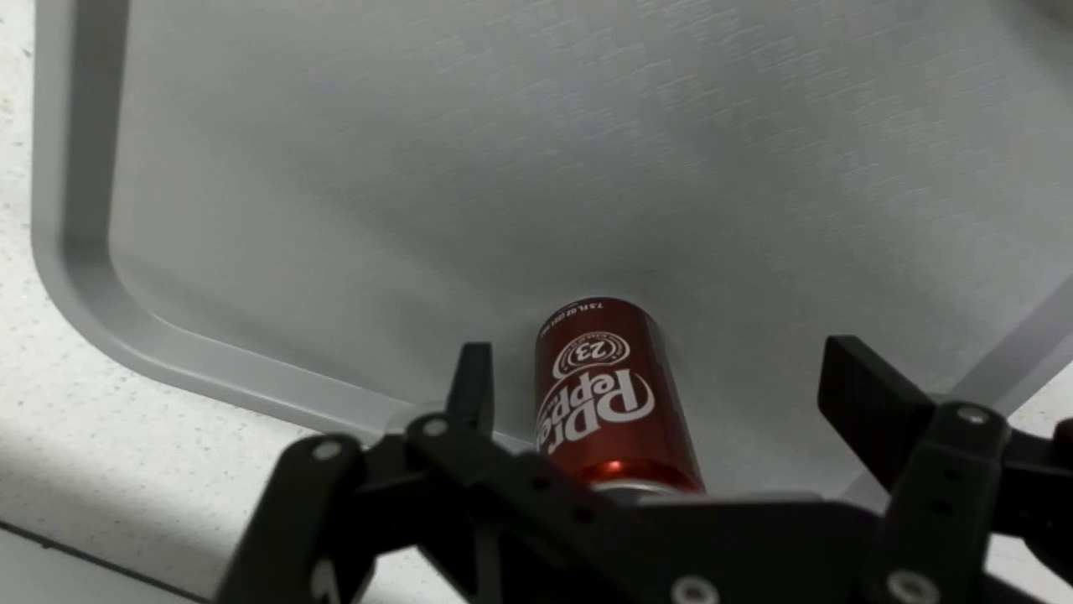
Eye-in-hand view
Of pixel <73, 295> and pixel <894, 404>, pixel <73, 295> is lower.
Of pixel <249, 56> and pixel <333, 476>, pixel <333, 476> is higher.
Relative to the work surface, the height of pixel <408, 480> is 0.156 m.
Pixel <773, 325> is 0.000 m above the work surface.
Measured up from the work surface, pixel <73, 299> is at 0.016 m.
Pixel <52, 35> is 0.017 m above the work surface.
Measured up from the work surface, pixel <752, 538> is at 0.175 m.
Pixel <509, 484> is 0.168 m above the work surface.
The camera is 0.231 m above the work surface.
